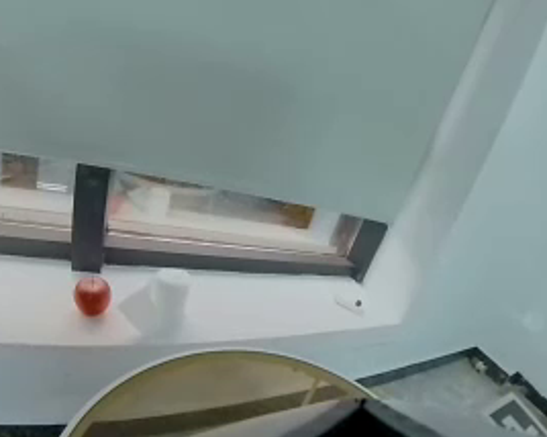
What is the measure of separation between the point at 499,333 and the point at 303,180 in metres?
1.566

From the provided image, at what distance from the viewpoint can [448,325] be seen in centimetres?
113.8

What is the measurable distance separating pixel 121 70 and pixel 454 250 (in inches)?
40.12

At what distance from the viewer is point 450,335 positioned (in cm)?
120.5

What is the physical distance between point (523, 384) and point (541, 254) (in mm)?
793

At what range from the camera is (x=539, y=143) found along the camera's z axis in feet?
2.734

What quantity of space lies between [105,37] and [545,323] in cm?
210.1

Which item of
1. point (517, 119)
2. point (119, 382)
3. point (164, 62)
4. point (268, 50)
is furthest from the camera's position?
point (517, 119)

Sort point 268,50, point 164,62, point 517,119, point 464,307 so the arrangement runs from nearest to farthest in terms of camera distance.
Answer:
1. point 164,62
2. point 268,50
3. point 517,119
4. point 464,307

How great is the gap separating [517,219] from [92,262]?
1.445 m

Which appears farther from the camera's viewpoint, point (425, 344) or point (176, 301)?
point (425, 344)

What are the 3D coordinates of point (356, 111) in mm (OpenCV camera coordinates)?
(209, -291, 789)

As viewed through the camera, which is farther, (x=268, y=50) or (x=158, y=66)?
(x=268, y=50)

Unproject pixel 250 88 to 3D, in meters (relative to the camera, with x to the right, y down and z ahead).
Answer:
(-0.059, -0.286, 0.684)

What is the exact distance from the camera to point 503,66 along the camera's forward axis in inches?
29.06

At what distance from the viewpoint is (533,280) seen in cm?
128.7

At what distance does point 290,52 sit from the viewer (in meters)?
0.673

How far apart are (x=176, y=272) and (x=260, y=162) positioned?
0.323 metres

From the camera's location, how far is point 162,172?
69.4 cm

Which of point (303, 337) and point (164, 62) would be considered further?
point (303, 337)

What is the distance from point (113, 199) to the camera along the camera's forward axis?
38.04 inches

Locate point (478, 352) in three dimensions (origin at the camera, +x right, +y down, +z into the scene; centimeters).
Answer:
(120.4, 81.0, 146.8)

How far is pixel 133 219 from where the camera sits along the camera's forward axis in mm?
1001
